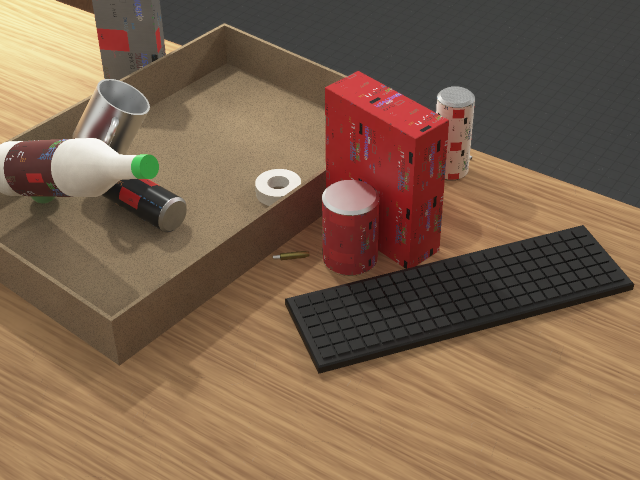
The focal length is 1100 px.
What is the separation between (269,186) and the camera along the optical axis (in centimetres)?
160.5

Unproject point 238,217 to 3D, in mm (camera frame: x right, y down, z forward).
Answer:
(-115, -32, 1559)

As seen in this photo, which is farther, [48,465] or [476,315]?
[476,315]

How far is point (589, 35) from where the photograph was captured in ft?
12.415

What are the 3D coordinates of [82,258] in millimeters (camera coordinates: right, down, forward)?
(-322, 25, 1494)

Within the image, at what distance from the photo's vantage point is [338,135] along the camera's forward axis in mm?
1453

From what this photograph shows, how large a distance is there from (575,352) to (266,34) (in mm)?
2654

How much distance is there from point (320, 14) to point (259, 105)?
222.1 centimetres

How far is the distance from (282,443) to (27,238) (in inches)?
20.27

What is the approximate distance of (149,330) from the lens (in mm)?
1361

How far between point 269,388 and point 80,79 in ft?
2.569

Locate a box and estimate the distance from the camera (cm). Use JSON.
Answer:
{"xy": [390, 161], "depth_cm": 139.3}

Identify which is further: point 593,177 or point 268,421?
point 593,177

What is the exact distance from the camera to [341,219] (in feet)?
4.598

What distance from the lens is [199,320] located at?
1403mm

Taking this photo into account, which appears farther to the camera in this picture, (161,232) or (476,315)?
(161,232)

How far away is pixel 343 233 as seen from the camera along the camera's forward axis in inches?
55.71

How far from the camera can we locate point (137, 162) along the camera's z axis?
1334 mm
